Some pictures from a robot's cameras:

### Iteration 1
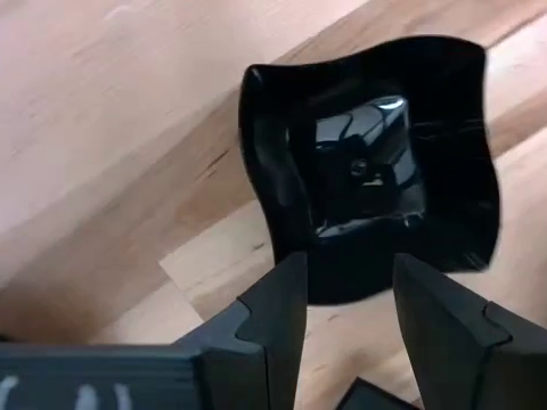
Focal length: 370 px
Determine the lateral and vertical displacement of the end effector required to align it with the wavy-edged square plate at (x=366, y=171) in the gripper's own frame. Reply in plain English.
Move the gripper 0.006 m right and 0.021 m up.

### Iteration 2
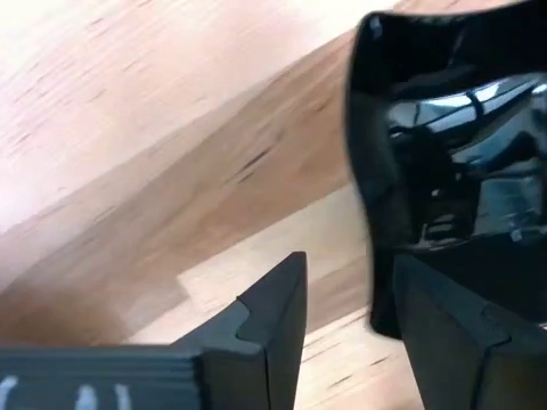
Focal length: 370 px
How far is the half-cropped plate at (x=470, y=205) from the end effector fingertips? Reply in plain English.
I'd put it at 0.051 m.

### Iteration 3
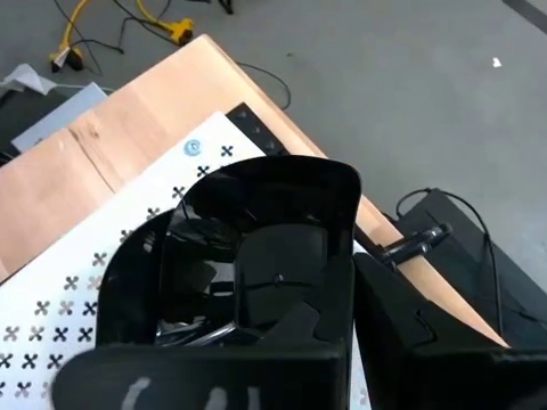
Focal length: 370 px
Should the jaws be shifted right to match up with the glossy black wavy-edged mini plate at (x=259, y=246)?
No.
